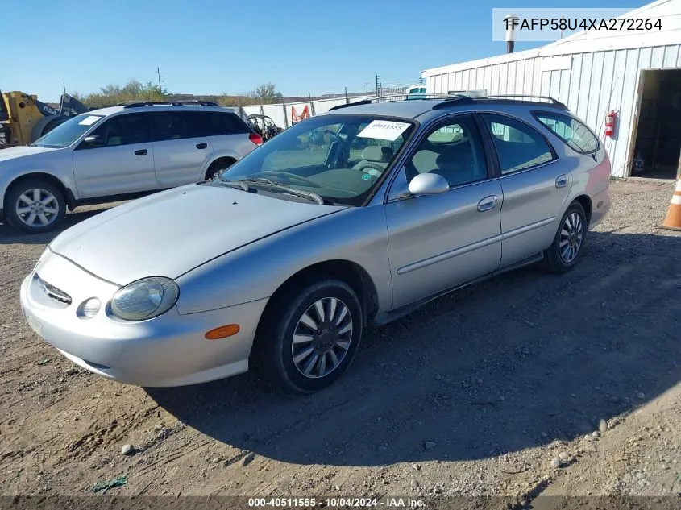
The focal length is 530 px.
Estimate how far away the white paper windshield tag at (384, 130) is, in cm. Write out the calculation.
Endpoints: (357, 136), (410, 124)
Actual size ≈ 41.1 cm
Size in pixels = √((410 − 357)² + (136 − 124)²) = 54 px
Distance from the camera = focal length × actual size / size in pixels = 530 × 41.1 / 54 = 403.4 cm
